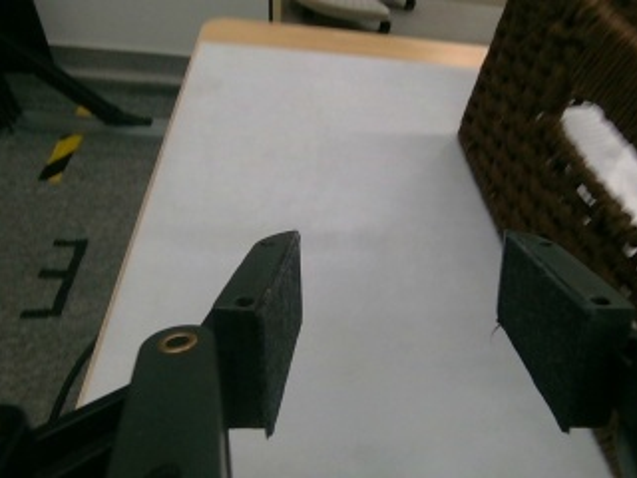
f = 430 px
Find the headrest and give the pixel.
Headrest not visible.
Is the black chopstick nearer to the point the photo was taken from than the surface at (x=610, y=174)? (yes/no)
Not in this picture.
Locate the basket and estimate the distance from the camera (millimeters).
(x=572, y=68), 188 mm
What is the distance between the camera and the surface at (x=172, y=102), in millimeters?
About 1368 mm.
